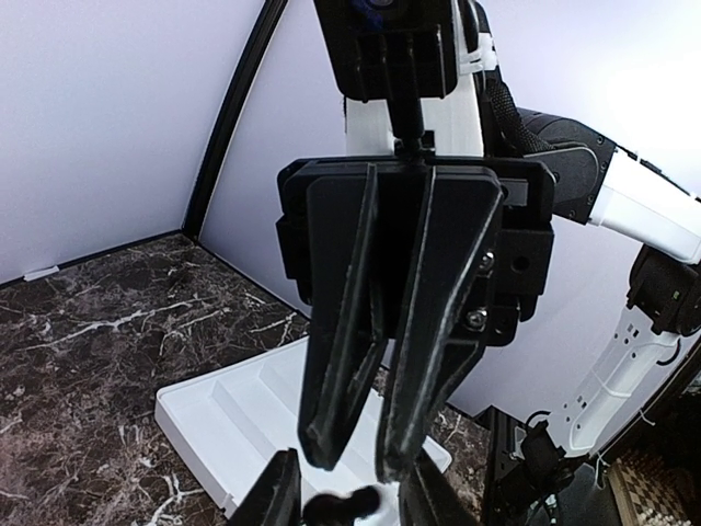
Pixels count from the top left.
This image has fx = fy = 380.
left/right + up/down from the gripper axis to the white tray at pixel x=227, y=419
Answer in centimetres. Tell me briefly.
The gripper should go 13.4 centimetres left and 23.4 centimetres down.
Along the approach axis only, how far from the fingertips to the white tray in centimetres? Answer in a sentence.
The remaining forward travel before the fingers are even with the white tray is 22.4 centimetres.
